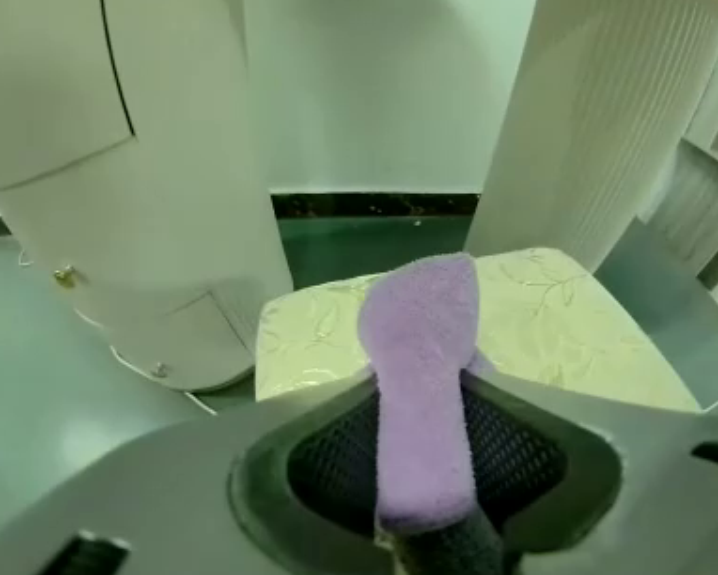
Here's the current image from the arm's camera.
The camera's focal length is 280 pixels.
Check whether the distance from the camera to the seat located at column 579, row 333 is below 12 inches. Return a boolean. true
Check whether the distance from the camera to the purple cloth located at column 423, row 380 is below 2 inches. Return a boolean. false
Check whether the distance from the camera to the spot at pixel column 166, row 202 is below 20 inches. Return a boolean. true
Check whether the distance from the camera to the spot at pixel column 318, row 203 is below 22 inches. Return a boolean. false
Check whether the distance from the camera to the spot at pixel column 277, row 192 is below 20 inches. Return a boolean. false
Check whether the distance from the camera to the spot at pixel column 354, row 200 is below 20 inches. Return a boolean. false
